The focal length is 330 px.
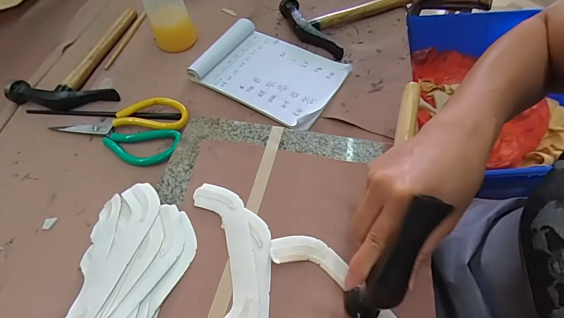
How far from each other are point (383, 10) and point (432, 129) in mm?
389

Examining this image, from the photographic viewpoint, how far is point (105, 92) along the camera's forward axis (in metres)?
0.468

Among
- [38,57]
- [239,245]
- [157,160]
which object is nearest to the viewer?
[239,245]

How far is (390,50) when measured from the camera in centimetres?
51.7

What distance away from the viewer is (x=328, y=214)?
34.2cm

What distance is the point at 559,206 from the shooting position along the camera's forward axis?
0.682 feet

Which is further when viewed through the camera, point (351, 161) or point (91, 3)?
point (91, 3)

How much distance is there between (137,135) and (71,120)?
112mm

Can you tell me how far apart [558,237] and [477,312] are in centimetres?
11.5

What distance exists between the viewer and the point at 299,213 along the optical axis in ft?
1.133

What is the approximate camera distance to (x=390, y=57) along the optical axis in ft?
1.666

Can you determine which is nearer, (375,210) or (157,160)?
(375,210)

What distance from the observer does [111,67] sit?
0.523m

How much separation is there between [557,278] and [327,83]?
0.346 metres

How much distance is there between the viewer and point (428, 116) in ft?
2.576

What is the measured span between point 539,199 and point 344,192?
170 millimetres

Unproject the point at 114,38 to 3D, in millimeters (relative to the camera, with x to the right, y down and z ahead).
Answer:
(-274, -196, 535)

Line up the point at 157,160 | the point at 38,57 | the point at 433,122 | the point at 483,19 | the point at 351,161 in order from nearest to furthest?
the point at 433,122, the point at 351,161, the point at 157,160, the point at 38,57, the point at 483,19

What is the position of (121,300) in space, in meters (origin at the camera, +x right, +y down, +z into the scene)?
(-0.139, 0.123, 0.284)

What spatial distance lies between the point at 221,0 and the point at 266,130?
343 millimetres

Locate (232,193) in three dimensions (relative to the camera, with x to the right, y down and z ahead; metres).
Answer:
(-0.055, 0.037, 0.358)

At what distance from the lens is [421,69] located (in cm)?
91.3

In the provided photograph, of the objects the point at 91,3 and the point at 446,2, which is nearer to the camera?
the point at 91,3
